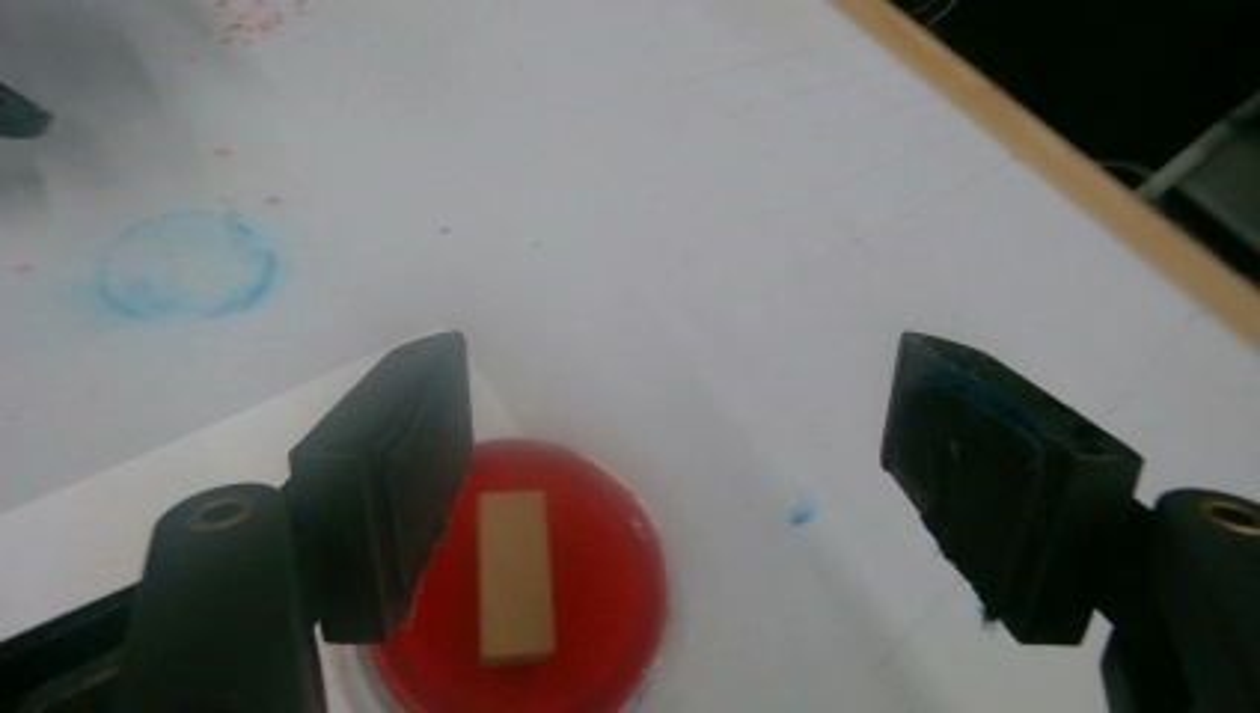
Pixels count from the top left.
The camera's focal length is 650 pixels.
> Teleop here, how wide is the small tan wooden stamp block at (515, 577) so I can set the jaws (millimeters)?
That'd be about 15 millimeters.
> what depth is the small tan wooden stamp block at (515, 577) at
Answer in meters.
0.137 meters or so.
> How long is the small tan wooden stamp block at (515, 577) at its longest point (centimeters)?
Probably 3.6 centimeters.
